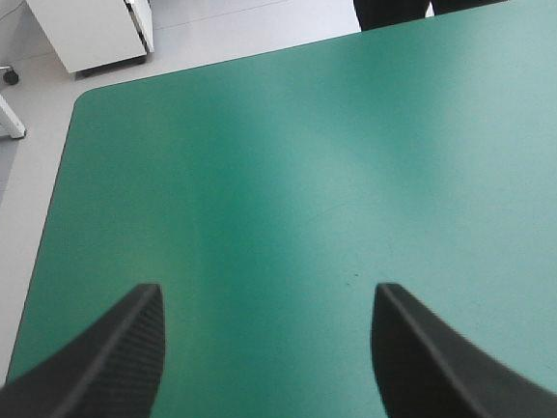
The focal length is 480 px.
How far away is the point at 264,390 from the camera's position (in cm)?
43.3

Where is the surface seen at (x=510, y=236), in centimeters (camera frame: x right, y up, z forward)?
(23.0, -2.7, 48.6)

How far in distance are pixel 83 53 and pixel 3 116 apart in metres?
0.48

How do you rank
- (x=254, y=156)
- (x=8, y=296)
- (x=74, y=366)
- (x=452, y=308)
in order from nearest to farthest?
(x=74, y=366)
(x=452, y=308)
(x=254, y=156)
(x=8, y=296)

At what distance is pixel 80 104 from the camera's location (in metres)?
0.76

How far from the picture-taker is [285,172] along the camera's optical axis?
593 millimetres

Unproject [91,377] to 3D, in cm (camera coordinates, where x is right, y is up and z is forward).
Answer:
(-3.0, -2.7, 7.6)

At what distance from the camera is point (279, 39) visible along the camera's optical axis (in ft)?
7.99

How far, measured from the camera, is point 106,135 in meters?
0.70

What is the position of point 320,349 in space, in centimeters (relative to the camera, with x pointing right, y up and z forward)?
(3.9, -13.0, 44.7)

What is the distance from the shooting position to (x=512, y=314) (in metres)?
0.44

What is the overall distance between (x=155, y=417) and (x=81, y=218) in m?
0.28

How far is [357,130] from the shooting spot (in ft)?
2.03

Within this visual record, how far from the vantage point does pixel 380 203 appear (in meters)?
0.54

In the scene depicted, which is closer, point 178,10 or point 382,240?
point 382,240

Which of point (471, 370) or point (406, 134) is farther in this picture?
point (406, 134)

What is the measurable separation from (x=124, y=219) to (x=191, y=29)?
2295mm

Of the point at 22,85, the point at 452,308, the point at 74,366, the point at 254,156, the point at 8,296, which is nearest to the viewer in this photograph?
the point at 74,366

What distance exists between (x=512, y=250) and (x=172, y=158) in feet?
1.39

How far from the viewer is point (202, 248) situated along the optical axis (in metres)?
0.54

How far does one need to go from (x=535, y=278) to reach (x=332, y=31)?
216.3cm

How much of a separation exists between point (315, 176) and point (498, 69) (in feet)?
0.97

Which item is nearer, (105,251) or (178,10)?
(105,251)
